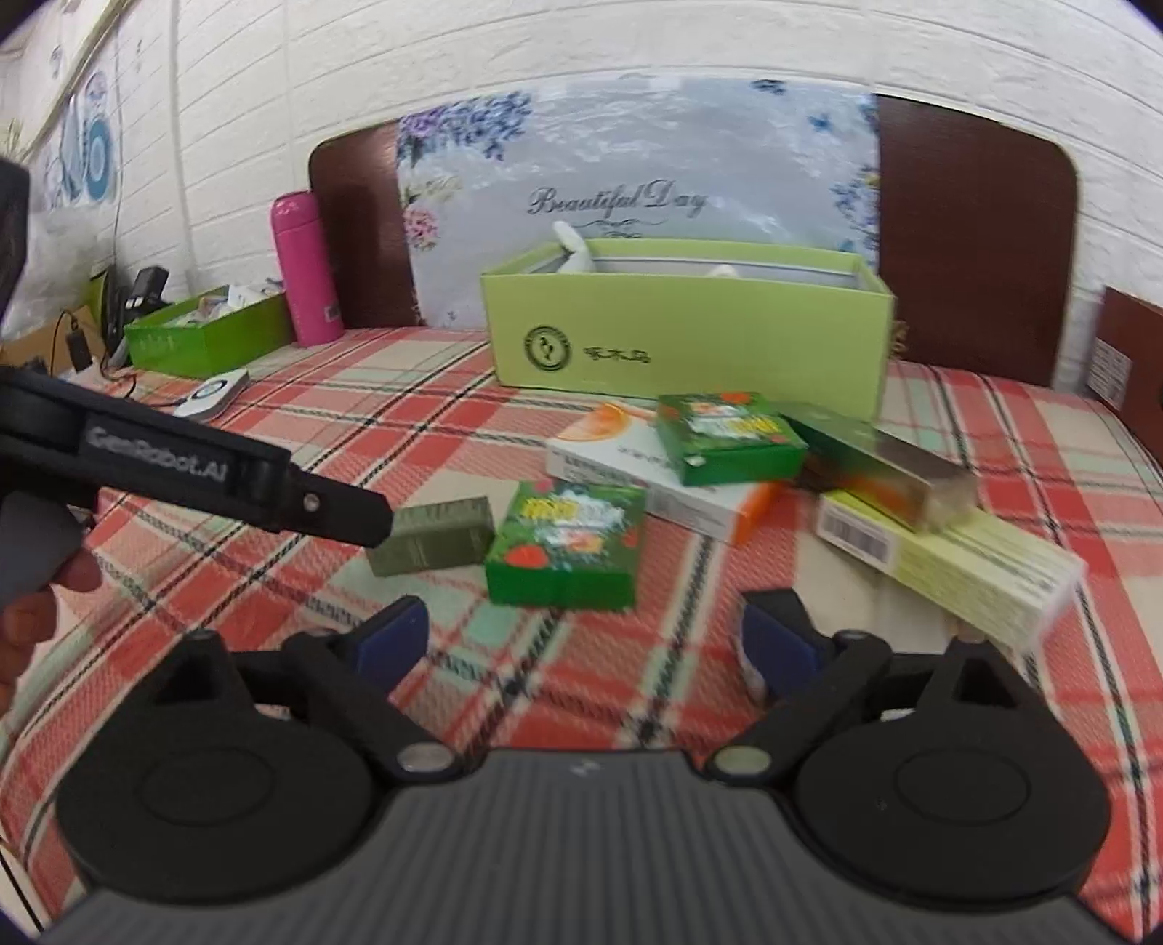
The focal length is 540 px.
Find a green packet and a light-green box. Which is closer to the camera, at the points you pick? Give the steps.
Green packet: pixel (567, 546), depth ≈ 21.8 cm
Light-green box: pixel (805, 323), depth ≈ 30.3 cm
Compare the depths: 21.8 < 30.3
Answer: green packet
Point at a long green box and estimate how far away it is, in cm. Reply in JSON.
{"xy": [219, 346], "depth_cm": 51.9}
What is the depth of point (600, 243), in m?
0.477
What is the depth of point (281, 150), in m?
0.572
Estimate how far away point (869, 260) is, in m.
0.402
